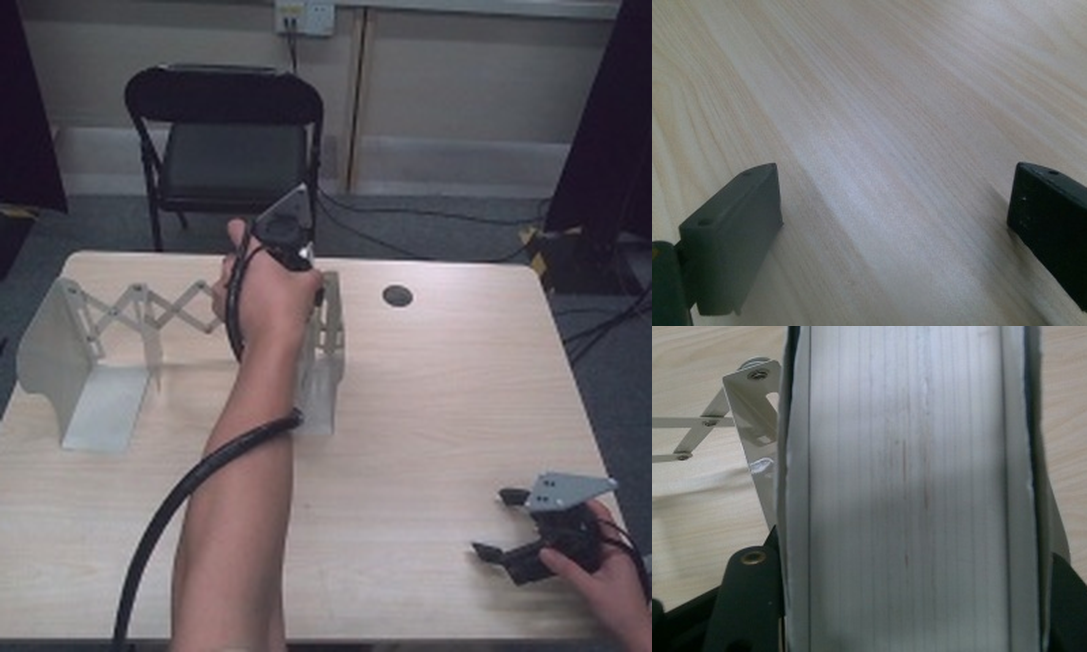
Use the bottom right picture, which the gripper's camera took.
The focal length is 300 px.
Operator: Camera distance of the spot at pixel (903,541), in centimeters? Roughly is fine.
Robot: about 6 centimeters
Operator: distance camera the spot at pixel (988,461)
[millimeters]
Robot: about 62 millimeters
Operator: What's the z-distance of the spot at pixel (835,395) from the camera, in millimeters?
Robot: about 63 millimeters
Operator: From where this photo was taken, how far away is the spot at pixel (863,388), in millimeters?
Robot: about 63 millimeters
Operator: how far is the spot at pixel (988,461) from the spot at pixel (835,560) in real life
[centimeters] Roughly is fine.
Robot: about 4 centimeters
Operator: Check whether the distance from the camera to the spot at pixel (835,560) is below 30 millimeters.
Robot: no
